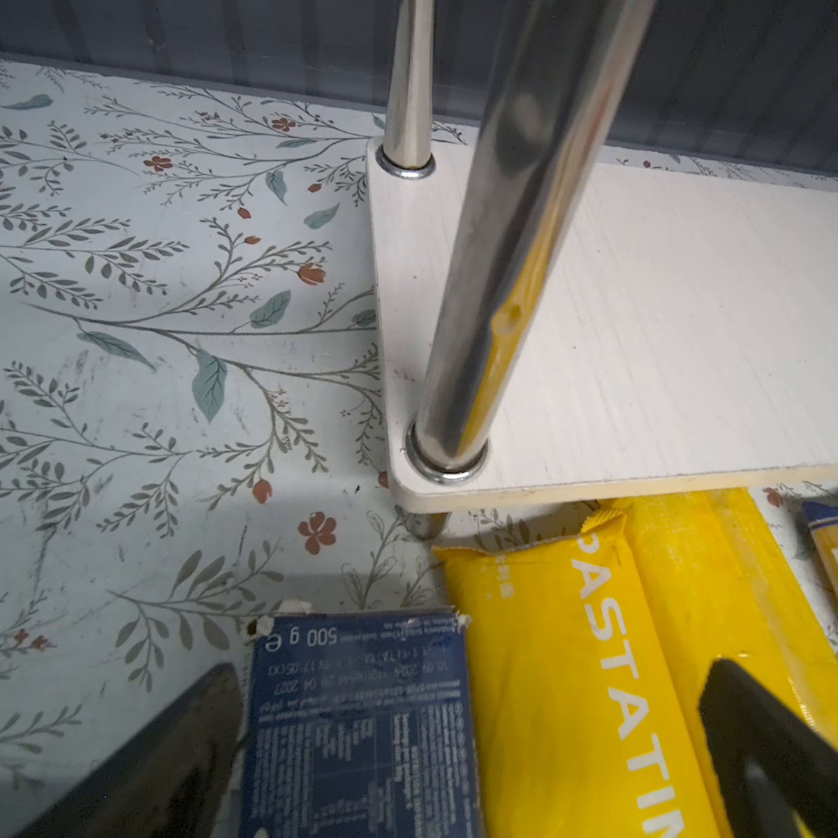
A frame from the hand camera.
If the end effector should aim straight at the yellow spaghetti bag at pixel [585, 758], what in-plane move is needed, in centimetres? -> 3.9 centimeters to the right, 8.1 centimeters down.
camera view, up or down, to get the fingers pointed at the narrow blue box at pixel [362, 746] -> Down.
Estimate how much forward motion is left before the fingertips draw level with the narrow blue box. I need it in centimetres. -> 2.4 centimeters.
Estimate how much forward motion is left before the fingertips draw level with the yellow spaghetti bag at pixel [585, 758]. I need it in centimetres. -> 3.2 centimeters.
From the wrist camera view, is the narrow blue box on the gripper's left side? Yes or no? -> Yes.
